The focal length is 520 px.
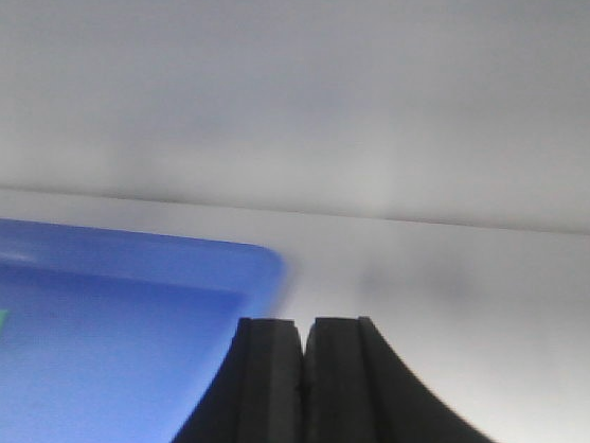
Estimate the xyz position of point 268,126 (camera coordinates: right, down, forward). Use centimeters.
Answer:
(-2.6, -9.2, 50.5)

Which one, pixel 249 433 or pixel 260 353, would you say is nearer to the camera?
pixel 249 433

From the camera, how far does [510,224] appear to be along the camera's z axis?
49.0 cm

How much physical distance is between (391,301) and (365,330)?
11.00 inches

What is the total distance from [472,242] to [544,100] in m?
0.13

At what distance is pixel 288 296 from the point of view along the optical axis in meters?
0.39

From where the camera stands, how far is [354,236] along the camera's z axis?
1.555 feet

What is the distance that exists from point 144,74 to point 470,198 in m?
0.33

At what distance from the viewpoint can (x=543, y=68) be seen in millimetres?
427

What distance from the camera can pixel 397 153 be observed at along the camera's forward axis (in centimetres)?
48.7

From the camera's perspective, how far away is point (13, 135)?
0.58 metres

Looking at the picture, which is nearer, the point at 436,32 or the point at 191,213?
the point at 436,32

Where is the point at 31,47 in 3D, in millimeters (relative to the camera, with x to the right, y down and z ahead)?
(-262, -174, 527)

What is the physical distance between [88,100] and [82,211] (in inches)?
4.47

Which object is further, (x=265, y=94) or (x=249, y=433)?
(x=265, y=94)

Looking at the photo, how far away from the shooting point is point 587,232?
473mm

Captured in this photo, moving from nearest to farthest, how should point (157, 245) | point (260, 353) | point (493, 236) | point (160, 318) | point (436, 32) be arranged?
point (260, 353), point (160, 318), point (157, 245), point (436, 32), point (493, 236)

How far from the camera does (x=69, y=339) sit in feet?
1.13

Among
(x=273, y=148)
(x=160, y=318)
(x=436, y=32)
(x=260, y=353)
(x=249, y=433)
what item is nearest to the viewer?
(x=249, y=433)

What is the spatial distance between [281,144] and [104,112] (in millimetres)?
187

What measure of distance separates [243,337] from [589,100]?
42.6 cm

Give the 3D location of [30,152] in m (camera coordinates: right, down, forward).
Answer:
(-0.289, -0.076, 0.581)

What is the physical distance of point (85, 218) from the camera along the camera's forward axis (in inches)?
20.65
